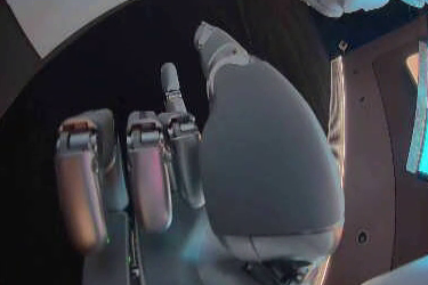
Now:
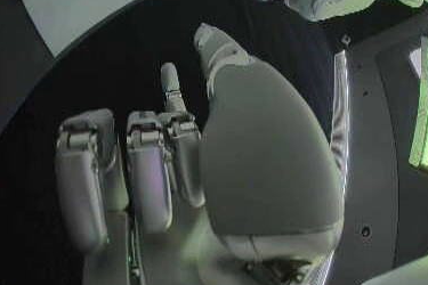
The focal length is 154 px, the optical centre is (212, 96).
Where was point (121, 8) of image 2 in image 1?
[110, 9]
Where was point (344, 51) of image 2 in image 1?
[340, 57]
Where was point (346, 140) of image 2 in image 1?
[343, 143]
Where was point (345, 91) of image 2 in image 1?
[341, 97]
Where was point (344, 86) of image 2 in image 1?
[340, 91]
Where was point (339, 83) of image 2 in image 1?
[336, 88]
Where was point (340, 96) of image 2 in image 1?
[337, 100]
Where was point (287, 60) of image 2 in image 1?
[283, 65]
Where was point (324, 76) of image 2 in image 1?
[321, 81]
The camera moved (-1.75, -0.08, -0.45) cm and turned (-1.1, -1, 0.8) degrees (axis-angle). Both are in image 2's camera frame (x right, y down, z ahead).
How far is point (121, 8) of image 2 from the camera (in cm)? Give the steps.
Same point in image 1: (110, 9)
Lens distortion: too large to triangulate
Depth by eye ~ 21.8 cm
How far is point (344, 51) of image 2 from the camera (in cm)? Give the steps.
Same point in image 1: (340, 57)
Lens distortion: too large to triangulate
Depth by eye ~ 202.0 cm
